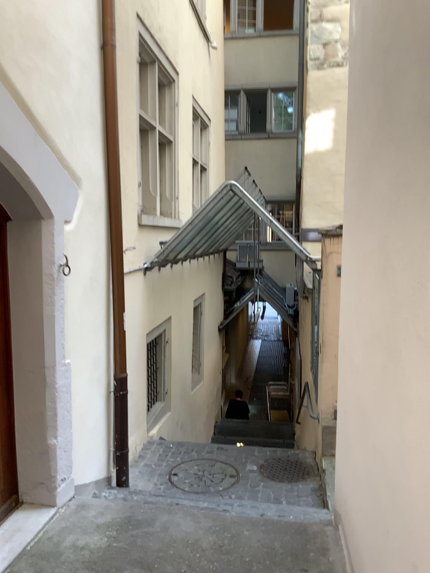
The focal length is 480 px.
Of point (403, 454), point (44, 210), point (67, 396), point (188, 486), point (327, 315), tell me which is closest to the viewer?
point (403, 454)

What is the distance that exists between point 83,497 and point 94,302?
134cm

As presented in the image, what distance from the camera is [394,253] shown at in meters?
1.60

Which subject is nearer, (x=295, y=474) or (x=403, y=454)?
(x=403, y=454)

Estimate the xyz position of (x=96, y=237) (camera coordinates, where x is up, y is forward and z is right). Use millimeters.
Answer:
(348, 3480, -874)

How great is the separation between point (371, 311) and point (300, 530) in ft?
5.32

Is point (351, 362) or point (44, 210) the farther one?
point (44, 210)

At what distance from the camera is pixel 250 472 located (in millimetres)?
4621

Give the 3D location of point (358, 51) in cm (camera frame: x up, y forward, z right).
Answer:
(118, 241, 72)

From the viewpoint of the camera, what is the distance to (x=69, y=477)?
3.18 m

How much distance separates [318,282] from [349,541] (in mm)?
2563

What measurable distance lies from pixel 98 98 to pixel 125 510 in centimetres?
285

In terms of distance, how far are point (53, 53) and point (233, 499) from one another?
3.21 meters

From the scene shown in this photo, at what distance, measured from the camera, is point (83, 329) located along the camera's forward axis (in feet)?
11.0

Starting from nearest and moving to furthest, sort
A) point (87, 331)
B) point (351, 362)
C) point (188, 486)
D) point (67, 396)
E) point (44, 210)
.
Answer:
point (351, 362)
point (44, 210)
point (67, 396)
point (87, 331)
point (188, 486)

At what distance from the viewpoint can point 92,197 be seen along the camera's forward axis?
3414 millimetres

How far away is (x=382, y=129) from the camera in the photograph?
71.7 inches

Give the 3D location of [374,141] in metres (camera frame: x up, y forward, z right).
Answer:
(0.61, 2.01, 0.67)

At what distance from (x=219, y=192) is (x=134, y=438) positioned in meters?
2.60

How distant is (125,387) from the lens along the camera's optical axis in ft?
13.0

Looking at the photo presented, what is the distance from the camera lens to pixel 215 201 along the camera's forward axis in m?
4.89

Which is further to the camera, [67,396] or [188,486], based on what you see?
[188,486]

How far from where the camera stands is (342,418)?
2658 millimetres
